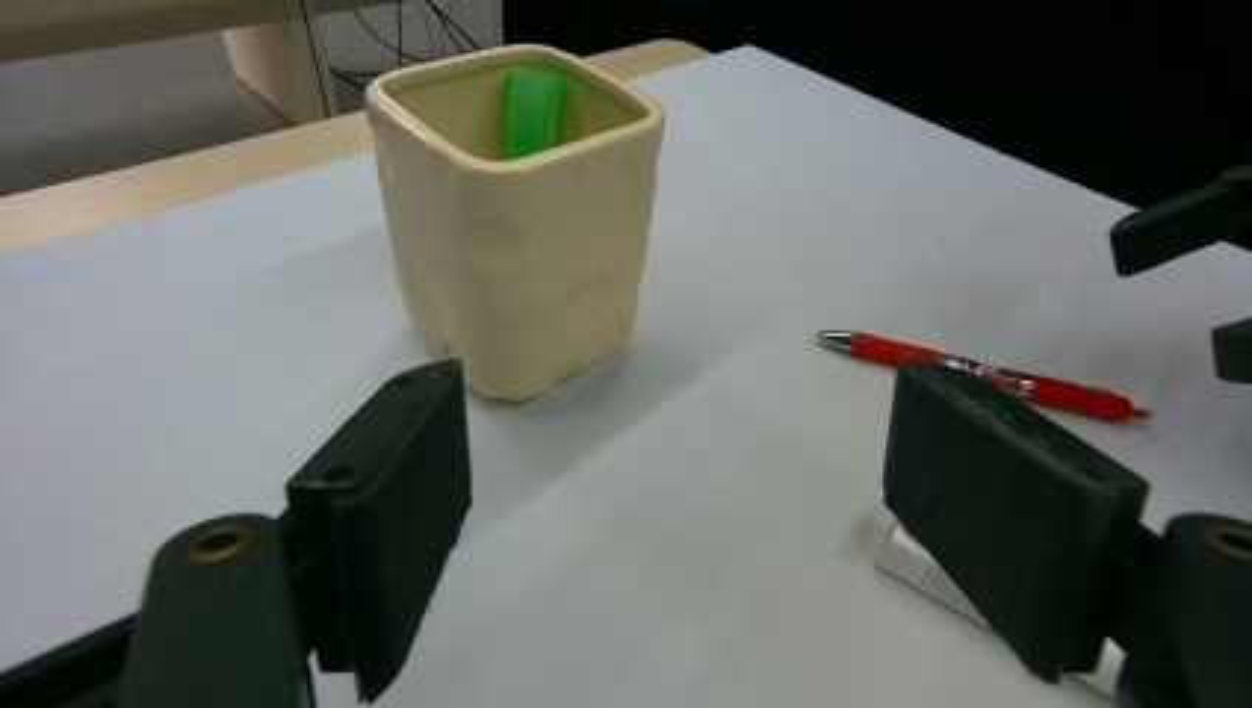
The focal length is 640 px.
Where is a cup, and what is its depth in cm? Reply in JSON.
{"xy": [518, 228], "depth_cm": 19.8}
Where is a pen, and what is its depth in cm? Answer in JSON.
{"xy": [1058, 393], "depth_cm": 29.0}
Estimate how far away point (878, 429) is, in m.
0.277
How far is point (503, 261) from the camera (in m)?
0.206
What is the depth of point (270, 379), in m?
0.266
